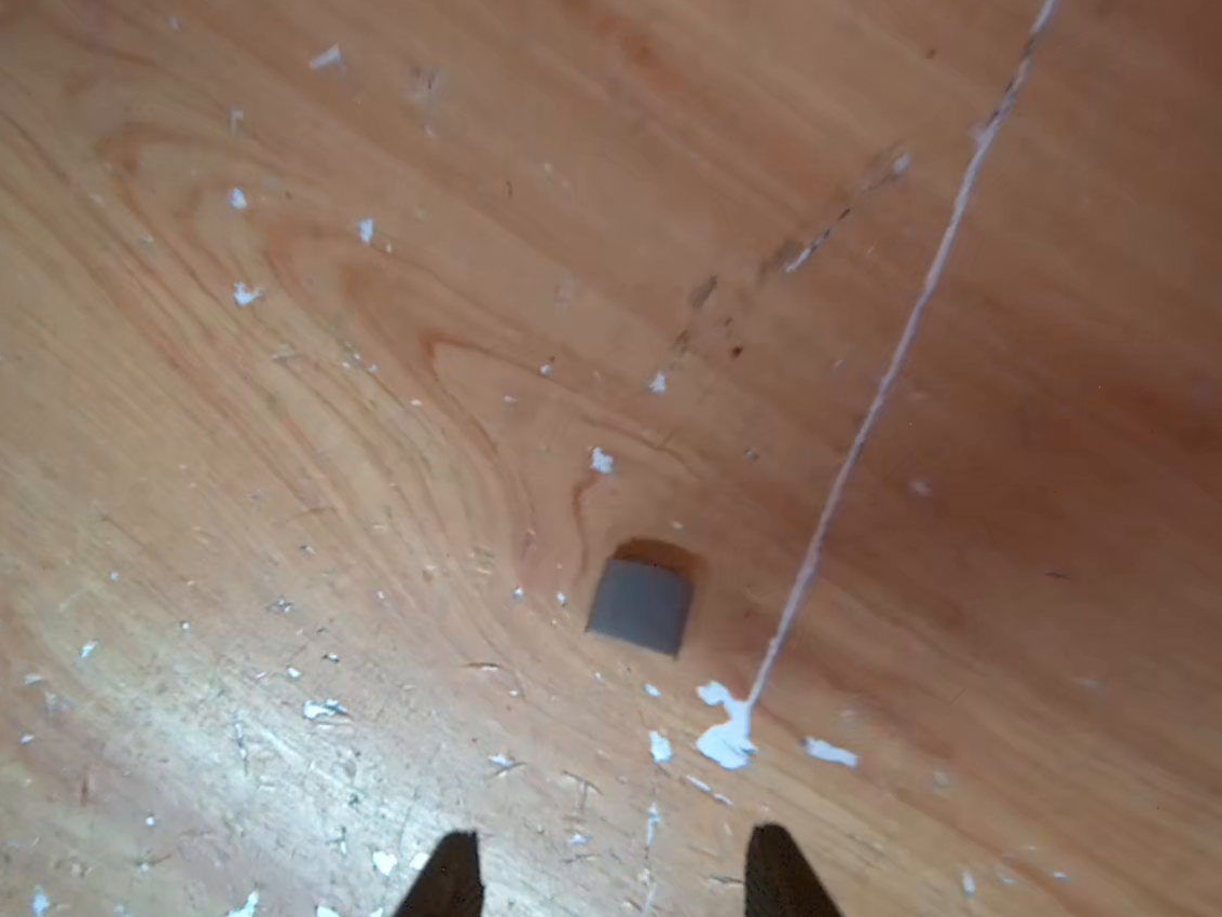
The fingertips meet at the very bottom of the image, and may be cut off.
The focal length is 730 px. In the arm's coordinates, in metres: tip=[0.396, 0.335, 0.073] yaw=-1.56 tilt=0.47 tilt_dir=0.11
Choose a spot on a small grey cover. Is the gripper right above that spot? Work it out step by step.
Small grey cover: pixel (641, 610)
Where the gripper would land: (637, 722)
Gap right in the image ≈ 0.001 m
Gap up in the image ≈ 0.023 m
Image right, in the arm's axes = (cos(yaw), sin(yaw)) = (cos(-1.56), sin(-1.56)) = (0.011, -1.000)
Image up, in the arm's axes = (-sin(yaw), cos(yaw)) = (1.000, 0.011)
Move = gap right × image right + gap up × image up = 0.001 × (0.011, -1.000) + 0.023 × (1.000, 0.011) = (0.023, -0.001) m
Target = tip + move = (0.396, 0.335) + (0.023, -0.001) = (0.419, 0.334) m
Length of the move = √(0.023² + (-0.001)²) = 0.023 m
Lined up (within 0.02 m)? 0.023 ≥ 0.02, so no
